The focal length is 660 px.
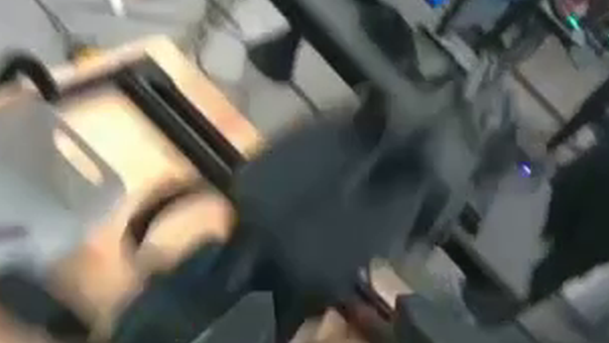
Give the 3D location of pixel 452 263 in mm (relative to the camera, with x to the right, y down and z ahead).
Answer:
(273, 171, 1216)

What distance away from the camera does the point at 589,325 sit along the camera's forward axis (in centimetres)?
357.2

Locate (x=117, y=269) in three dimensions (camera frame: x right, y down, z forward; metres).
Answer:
(-0.196, 0.102, 0.672)

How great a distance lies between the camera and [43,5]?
229.8cm

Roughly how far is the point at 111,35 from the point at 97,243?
1.94 metres

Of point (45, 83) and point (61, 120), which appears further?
point (45, 83)

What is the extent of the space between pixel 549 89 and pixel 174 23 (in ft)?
10.13

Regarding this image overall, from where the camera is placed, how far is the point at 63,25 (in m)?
2.31

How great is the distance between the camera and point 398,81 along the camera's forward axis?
1.14 meters

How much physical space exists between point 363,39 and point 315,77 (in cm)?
221.2

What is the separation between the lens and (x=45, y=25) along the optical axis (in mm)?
2242

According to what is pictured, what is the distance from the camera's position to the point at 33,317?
28.2cm

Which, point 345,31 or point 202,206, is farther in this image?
point 345,31

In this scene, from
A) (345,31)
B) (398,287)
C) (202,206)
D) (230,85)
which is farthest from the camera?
(230,85)

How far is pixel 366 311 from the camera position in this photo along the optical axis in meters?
0.88

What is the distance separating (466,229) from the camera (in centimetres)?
116.2

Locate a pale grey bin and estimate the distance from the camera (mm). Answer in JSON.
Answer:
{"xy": [1, 190], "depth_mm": 632}

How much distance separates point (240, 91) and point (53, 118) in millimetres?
2231
